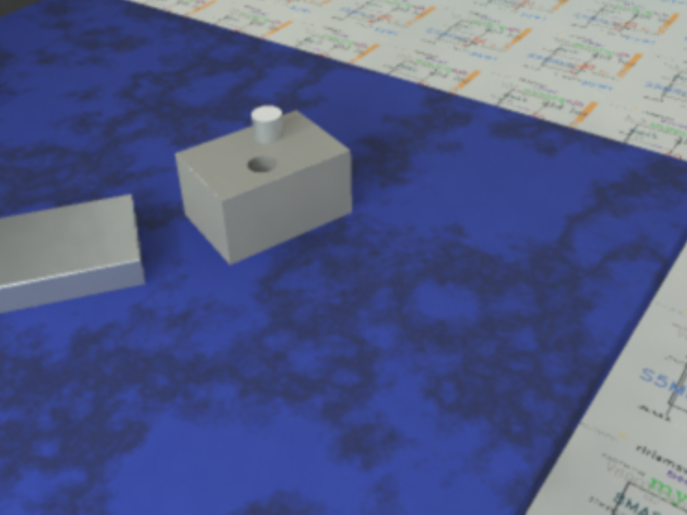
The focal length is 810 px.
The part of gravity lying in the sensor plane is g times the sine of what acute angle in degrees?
50°
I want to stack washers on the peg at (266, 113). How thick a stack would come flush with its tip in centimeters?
2.1 centimetres
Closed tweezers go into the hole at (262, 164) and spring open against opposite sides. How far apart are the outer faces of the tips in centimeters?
2.4 centimetres
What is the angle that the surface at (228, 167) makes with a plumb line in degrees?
90°
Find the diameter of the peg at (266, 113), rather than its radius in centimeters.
2.4 centimetres
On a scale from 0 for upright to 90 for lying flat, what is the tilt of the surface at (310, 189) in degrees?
0°
